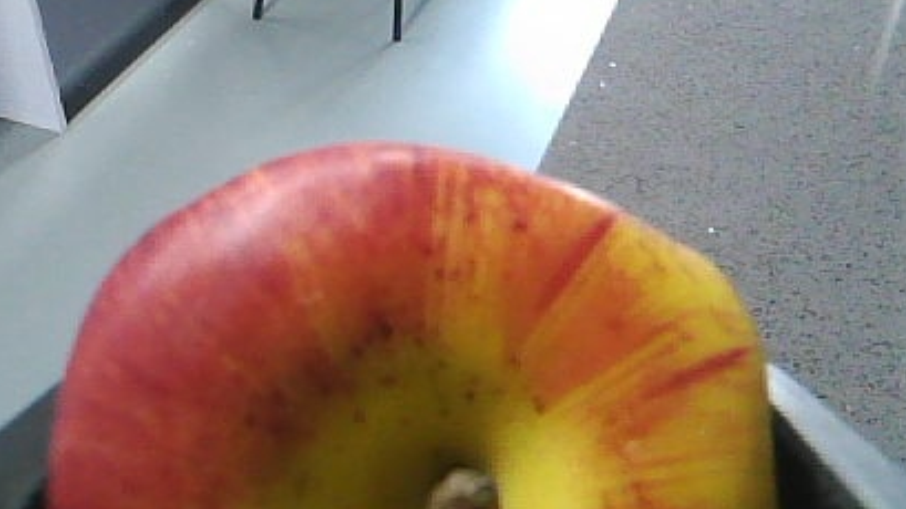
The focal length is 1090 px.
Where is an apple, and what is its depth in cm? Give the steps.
Pixel: (410, 445)
Edges: (54, 433), (769, 433)
Size in the image = 769 − 54 = 715 px
Real size ≈ 5.9 cm
Depth = focal length × real size ÷ size in the image = 1090 × 5.9 ÷ 715 = 9.0 cm
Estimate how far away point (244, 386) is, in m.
0.086
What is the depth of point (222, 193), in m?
0.097
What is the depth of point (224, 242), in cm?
9.1
